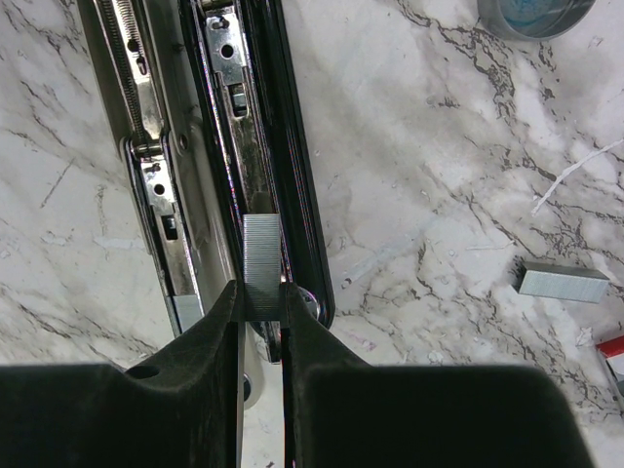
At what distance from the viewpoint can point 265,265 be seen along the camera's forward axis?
0.465ft

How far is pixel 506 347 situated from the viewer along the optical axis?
0.211 metres

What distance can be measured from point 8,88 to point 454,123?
184 mm

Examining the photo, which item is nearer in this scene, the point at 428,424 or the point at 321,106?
the point at 428,424

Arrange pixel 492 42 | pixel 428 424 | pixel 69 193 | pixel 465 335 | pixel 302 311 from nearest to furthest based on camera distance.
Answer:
pixel 428 424 < pixel 302 311 < pixel 492 42 < pixel 69 193 < pixel 465 335

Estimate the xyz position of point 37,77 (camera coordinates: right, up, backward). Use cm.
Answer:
(-11.3, 6.5, -16.6)

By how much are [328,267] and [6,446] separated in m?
0.164

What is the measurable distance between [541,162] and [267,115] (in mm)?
111

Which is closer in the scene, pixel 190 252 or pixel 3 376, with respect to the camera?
pixel 3 376

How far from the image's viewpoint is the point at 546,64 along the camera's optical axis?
161mm

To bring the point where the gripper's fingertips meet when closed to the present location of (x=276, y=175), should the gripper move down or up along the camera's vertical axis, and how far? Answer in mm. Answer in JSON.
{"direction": "up", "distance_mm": 41}

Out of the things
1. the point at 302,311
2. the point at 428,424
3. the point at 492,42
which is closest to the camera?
the point at 428,424

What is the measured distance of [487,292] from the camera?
19.9 centimetres

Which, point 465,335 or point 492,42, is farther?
point 465,335

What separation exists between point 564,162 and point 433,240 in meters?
0.059

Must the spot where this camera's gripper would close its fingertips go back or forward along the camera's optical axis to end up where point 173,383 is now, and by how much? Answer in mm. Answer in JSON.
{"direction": "back", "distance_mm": 86}

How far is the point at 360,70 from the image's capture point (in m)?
0.163

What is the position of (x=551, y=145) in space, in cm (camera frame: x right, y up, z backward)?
(9.4, 3.5, -17.2)

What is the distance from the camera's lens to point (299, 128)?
0.165 meters

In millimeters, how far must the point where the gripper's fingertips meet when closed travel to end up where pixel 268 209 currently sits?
29

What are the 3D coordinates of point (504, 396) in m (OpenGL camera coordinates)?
(0.015, -0.012, -0.033)

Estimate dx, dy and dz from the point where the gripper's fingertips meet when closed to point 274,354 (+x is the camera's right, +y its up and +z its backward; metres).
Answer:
(0.001, -0.028, -0.018)

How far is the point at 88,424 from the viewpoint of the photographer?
31 mm

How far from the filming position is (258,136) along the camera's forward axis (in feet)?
0.480

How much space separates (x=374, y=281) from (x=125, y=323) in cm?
12.9

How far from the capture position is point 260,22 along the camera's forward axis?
0.143 m

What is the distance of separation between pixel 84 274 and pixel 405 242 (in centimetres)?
15.5
